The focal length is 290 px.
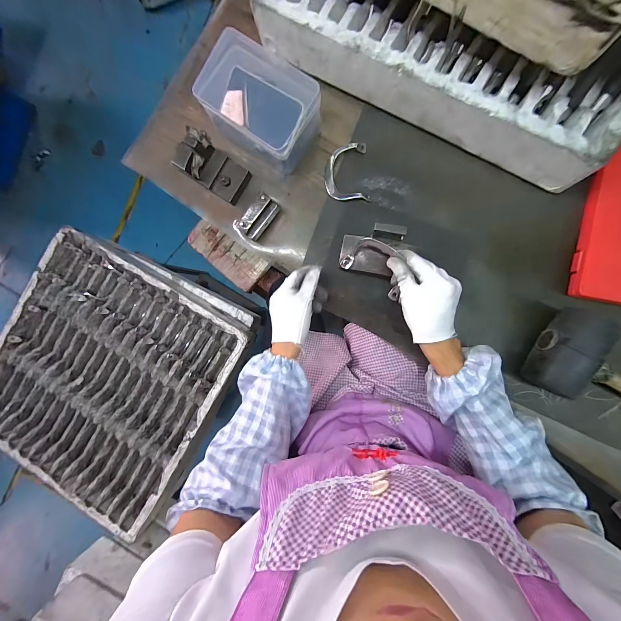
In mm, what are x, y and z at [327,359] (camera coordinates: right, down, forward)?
(34, 97, 569)

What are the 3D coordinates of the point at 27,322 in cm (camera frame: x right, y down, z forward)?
(-72.4, 3.0, 73.0)

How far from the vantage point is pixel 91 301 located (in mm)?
707

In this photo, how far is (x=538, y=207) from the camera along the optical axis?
0.450m

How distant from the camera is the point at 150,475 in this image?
0.691m

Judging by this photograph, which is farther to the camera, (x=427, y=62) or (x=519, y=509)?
(x=427, y=62)

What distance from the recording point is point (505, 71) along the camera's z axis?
394 mm

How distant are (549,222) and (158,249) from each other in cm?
152.4

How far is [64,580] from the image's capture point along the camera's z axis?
1.825 feet

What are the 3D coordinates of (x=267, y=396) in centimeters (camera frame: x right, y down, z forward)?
(-5.8, 11.6, 38.6)

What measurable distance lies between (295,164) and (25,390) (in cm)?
87.5

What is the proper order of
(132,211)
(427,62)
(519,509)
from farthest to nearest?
(132,211) → (427,62) → (519,509)

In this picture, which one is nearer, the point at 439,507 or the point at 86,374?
the point at 439,507

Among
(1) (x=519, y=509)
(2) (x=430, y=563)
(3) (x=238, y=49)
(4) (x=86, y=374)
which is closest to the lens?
(2) (x=430, y=563)

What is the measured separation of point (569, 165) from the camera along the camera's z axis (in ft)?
1.228

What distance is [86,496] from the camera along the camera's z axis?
666mm

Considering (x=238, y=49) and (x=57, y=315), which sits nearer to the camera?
(x=238, y=49)

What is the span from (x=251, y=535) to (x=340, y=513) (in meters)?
0.080

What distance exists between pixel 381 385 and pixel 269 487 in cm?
27.3

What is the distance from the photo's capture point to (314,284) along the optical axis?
0.413 m

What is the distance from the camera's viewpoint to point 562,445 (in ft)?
1.445

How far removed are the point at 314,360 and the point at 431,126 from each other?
44.4 centimetres

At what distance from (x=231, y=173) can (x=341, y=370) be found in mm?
403
